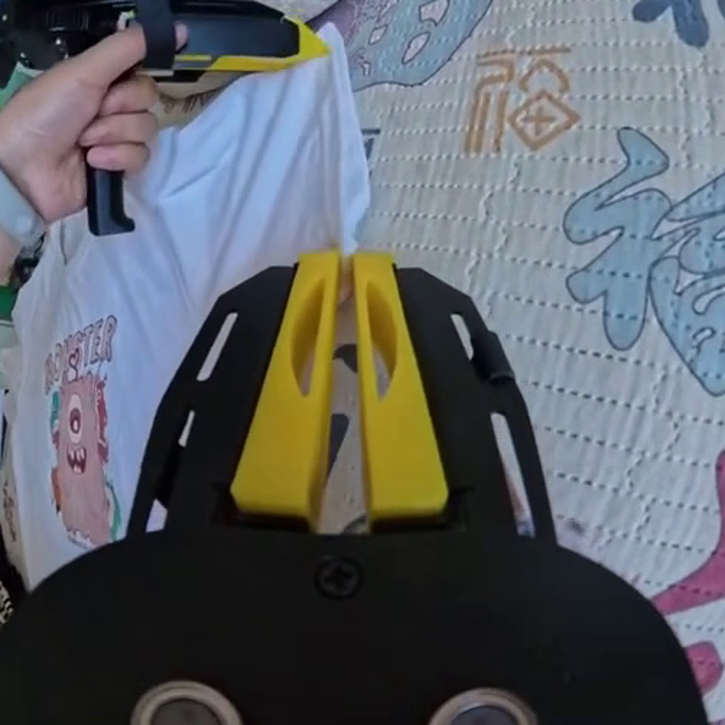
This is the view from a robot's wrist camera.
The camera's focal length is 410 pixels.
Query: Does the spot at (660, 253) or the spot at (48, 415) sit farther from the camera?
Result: The spot at (48, 415).
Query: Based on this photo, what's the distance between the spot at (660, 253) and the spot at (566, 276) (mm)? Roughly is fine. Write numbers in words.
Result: Thirty millimetres.
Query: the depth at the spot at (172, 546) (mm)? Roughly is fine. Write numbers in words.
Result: Fifty-three millimetres.
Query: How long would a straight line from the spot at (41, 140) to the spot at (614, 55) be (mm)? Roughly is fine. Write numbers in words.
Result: Two hundred forty-five millimetres.
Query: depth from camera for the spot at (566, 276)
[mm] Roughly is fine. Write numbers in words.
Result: One hundred thirteen millimetres.
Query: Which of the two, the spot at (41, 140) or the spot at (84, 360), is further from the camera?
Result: The spot at (84, 360).
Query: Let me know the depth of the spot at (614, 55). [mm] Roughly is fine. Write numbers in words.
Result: Ninety-eight millimetres.
